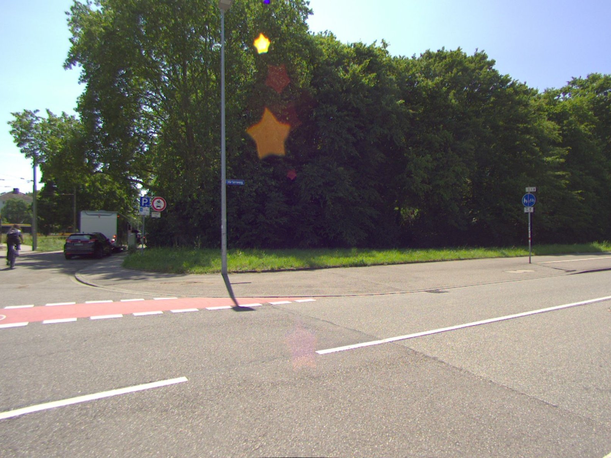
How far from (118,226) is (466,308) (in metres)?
29.7

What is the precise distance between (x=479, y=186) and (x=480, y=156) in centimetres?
389

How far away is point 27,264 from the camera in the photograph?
15714mm

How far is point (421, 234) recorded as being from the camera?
103 feet

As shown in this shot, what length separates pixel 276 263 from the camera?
13.2 m

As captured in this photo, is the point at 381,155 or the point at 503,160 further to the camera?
the point at 503,160

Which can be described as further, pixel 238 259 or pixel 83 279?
pixel 238 259

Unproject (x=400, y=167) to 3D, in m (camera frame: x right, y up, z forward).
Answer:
(7.11, 4.41, 28.34)

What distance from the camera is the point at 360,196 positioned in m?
27.3

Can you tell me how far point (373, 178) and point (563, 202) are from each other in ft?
77.1

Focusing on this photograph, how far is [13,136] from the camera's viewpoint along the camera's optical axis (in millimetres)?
26362

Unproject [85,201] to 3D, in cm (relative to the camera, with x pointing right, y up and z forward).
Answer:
(-3893, 467, 6592)

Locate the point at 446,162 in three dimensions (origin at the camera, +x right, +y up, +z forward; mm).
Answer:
(10073, 4590, 26956)

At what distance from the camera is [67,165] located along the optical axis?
87.2 feet

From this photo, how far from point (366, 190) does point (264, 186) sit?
7.37 m

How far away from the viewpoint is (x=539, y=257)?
18.9 meters

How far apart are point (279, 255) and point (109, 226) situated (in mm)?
16765

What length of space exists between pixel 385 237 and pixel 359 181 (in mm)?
6278

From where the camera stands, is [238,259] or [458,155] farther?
[458,155]

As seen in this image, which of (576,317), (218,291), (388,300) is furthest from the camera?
(218,291)

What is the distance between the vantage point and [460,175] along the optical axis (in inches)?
1084

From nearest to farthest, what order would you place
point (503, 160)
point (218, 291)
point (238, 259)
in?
point (218, 291) < point (238, 259) < point (503, 160)

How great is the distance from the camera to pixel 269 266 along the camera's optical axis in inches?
511
